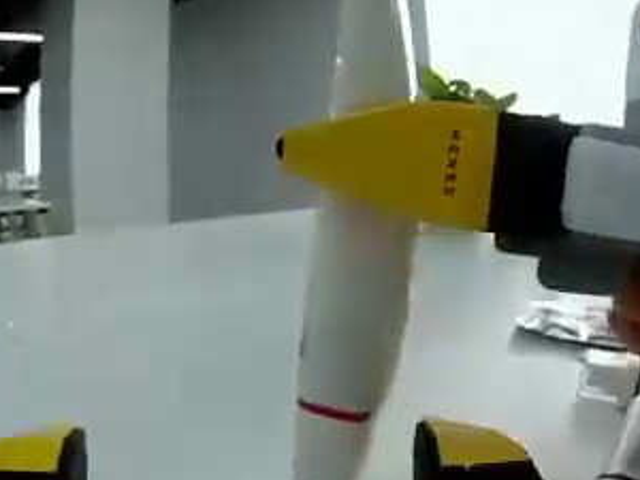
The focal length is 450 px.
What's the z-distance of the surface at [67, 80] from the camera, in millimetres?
The camera is 2325 mm from the surface at [67, 80].
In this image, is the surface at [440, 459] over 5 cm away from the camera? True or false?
true
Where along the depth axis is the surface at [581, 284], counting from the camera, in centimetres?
Depth: 10.9 cm.
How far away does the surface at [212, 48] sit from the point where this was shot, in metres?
Approximately 3.528 m.
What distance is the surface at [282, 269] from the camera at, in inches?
The camera is 25.2 in from the surface at [282, 269].
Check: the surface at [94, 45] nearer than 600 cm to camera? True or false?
true
